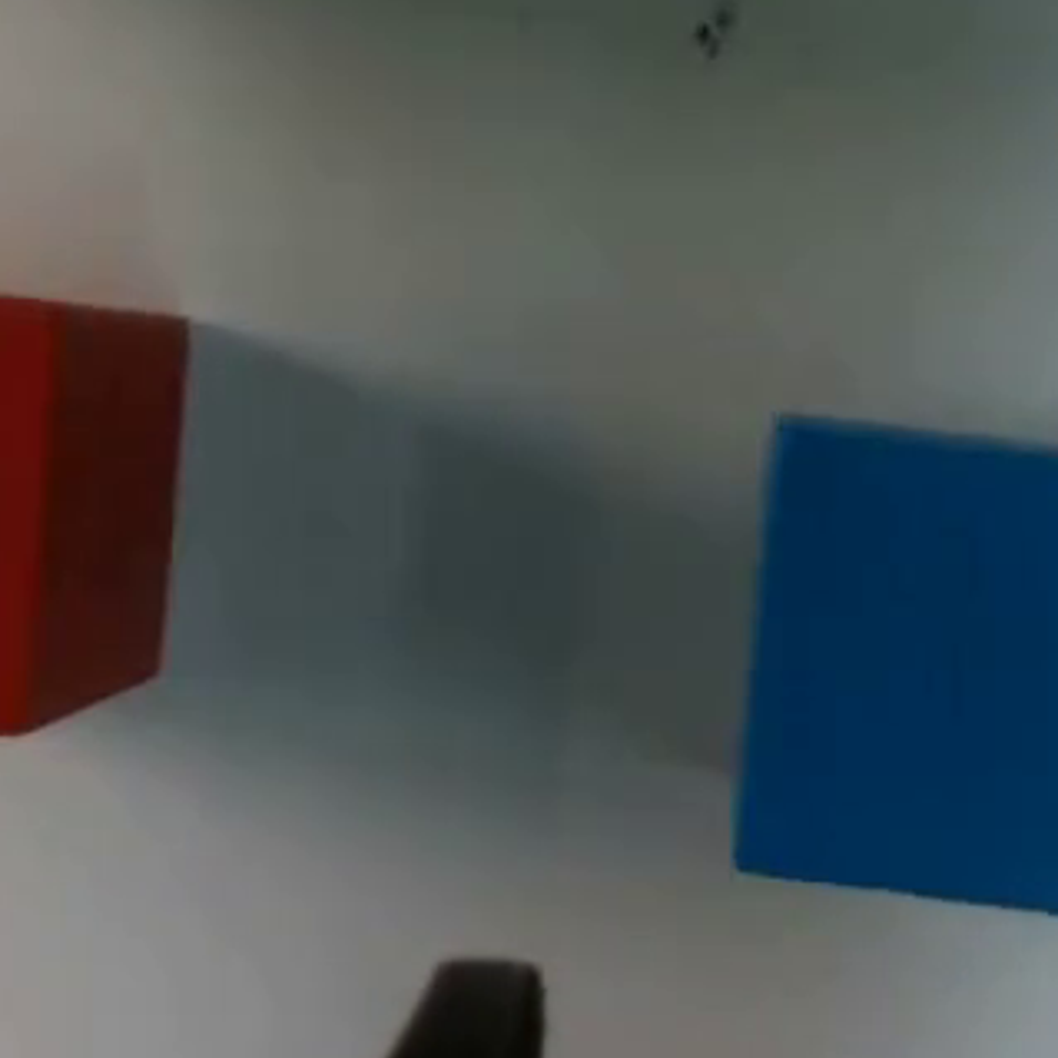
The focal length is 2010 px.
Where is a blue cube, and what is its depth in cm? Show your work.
Position in the image: (990, 618)
Edge pixels: (950, 898), (1006, 447)
Span in pixels = √((1006 − 950)² + (898 − 447)²) = 454 px
Real span ≈ 5.0 cm
Depth = focal length × real span ÷ span in pixels = 2010 × 5.0 ÷ 454 = 22.1 cm
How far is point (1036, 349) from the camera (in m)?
0.27
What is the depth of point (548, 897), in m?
0.28
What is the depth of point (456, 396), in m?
0.27
